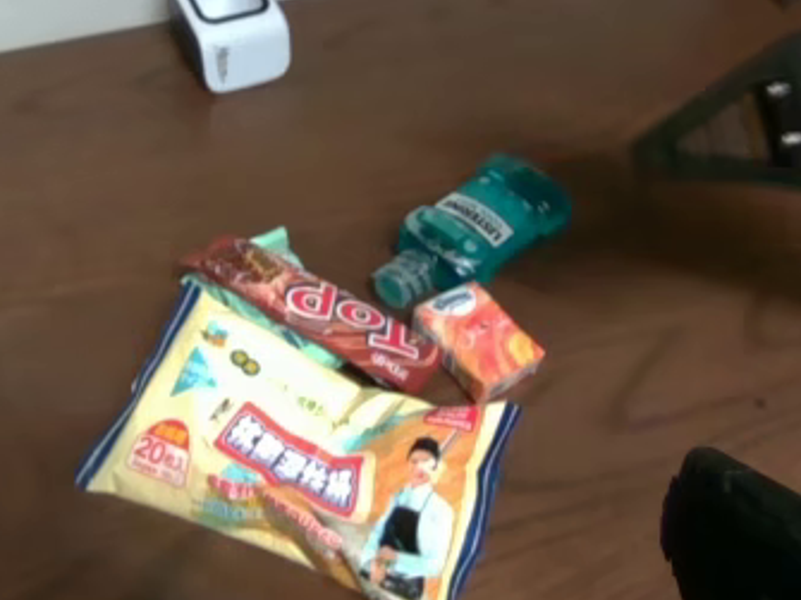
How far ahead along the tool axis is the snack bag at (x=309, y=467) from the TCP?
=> approx. 25.4 centimeters
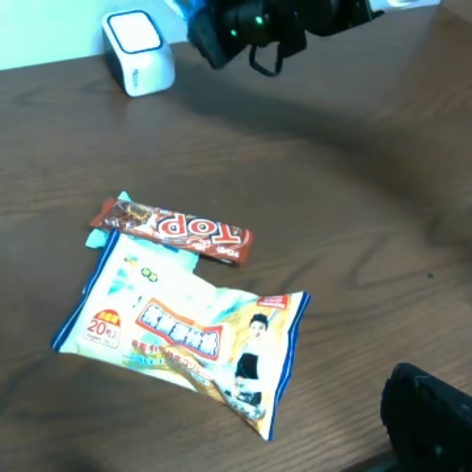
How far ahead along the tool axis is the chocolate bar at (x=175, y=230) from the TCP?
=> approx. 36.5 centimeters
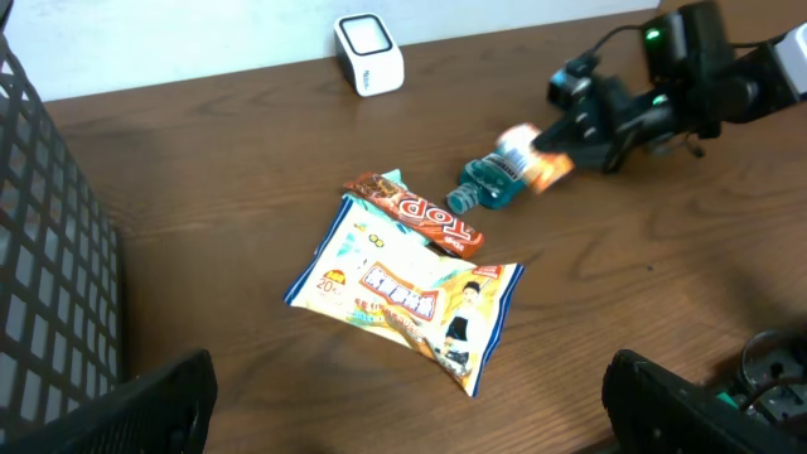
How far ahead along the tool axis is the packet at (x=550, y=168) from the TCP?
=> approx. 35.3 centimeters
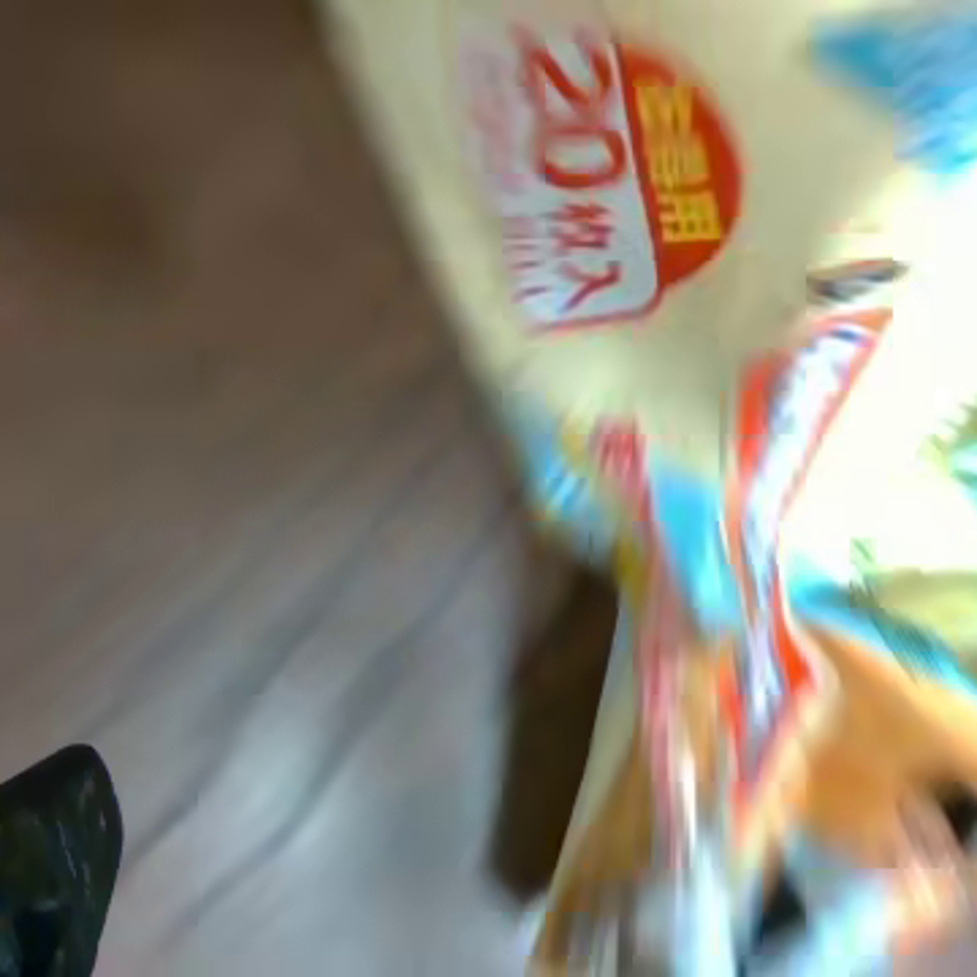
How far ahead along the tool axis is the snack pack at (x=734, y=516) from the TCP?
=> approx. 6.5 centimeters
